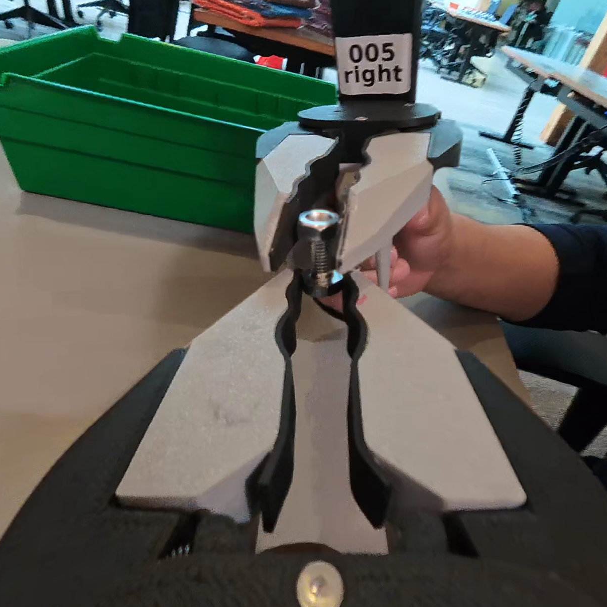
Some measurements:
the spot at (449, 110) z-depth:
167.4 inches.
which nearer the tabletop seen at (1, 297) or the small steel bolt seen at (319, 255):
The small steel bolt.
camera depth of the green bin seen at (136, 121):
12.4 inches.
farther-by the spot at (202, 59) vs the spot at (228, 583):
16.4 inches.
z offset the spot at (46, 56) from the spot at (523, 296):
2.0 inches.
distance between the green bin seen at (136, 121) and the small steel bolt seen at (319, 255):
10.2 inches.
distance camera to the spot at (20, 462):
8.0 inches.
